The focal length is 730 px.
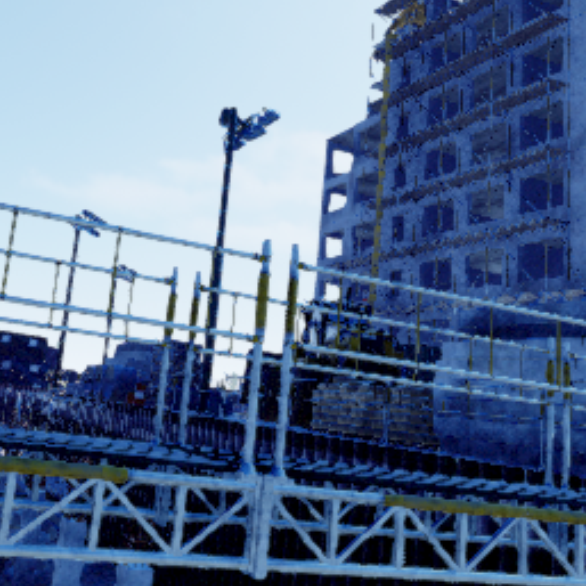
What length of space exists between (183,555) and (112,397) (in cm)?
3046

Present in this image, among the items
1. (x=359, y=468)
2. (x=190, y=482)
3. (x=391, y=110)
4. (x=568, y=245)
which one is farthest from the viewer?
(x=391, y=110)

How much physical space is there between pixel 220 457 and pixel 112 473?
39.7 inches

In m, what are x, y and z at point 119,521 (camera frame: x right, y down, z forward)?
(-6.92, 8.93, 28.41)

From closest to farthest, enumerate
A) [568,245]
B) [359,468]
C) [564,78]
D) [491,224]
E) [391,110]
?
1. [359,468]
2. [568,245]
3. [564,78]
4. [491,224]
5. [391,110]

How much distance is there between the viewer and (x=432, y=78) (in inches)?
2101

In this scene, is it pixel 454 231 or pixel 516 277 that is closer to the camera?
pixel 516 277

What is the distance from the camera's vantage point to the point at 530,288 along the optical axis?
45.4m

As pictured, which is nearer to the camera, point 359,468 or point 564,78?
point 359,468

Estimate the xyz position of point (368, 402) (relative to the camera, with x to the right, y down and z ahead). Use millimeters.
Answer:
(1586, 2585, 18626)

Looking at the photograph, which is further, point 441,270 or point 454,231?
point 441,270

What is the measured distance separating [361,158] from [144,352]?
92.7 ft

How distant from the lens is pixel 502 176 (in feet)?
159

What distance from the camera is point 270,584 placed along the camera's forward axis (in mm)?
18957

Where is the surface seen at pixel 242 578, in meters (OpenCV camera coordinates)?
(-1.52, 7.54, 20.12)

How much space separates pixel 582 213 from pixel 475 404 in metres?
30.9

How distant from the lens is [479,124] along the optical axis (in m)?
50.6

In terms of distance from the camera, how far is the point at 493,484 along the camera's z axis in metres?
6.36

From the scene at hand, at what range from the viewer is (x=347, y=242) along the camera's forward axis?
60.8 meters

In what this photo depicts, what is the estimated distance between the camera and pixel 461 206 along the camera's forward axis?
167 ft

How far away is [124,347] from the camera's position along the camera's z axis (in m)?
43.1

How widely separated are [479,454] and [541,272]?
114 feet

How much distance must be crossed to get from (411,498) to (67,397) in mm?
32261
